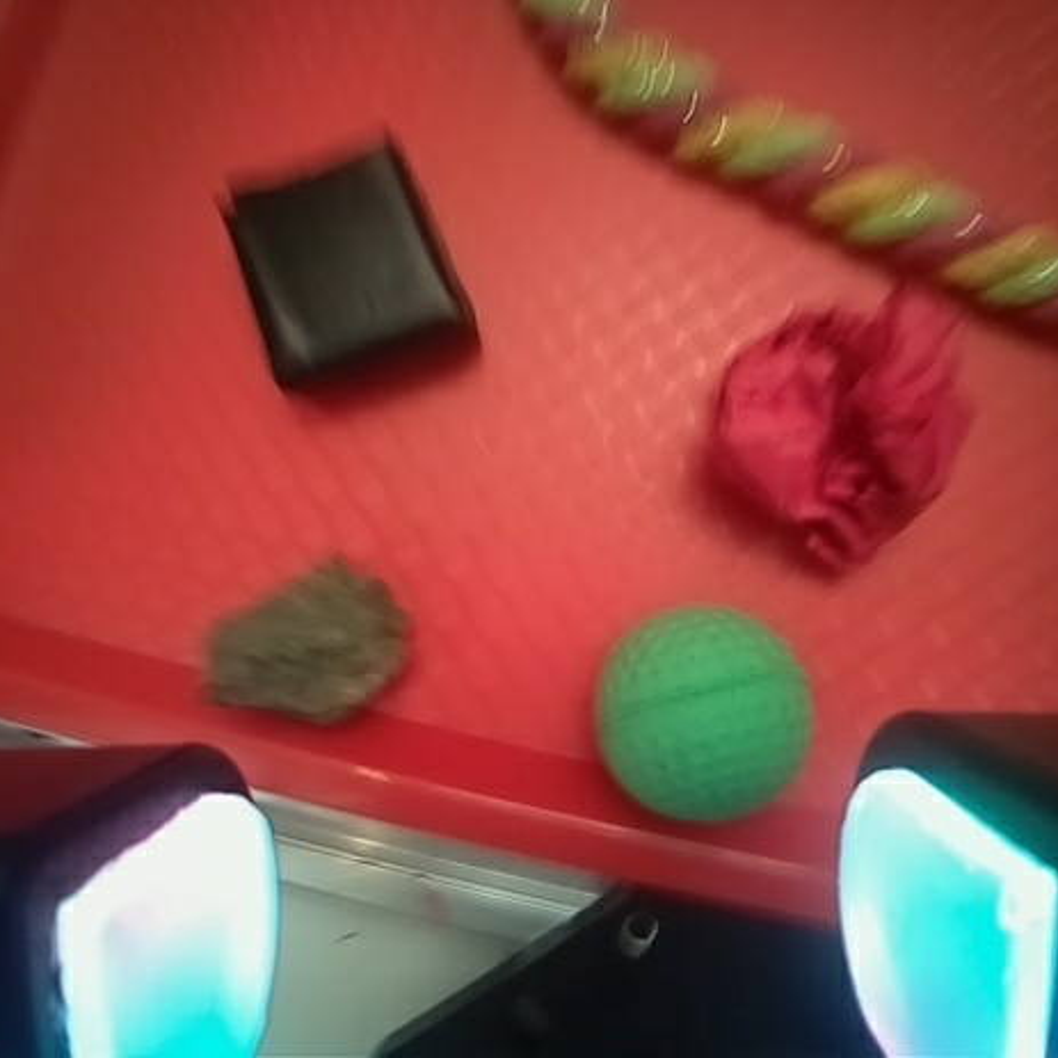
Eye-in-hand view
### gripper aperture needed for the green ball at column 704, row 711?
~0.04 m

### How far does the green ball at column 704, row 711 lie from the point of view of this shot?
~0.14 m

